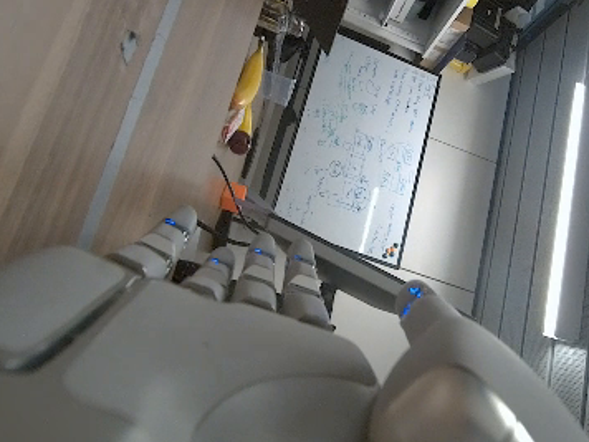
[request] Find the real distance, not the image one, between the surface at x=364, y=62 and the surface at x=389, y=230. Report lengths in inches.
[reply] It's about 36.4 in.
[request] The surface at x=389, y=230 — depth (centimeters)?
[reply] Roughly 204.0 cm from the viewpoint.
